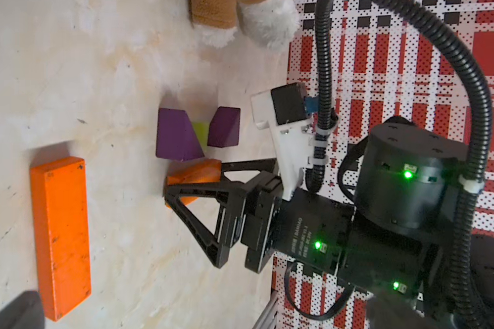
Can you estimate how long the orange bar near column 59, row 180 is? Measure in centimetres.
9.2 centimeters.
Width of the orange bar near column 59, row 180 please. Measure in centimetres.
3.1 centimeters.
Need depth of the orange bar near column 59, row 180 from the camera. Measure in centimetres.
19.6 centimeters.
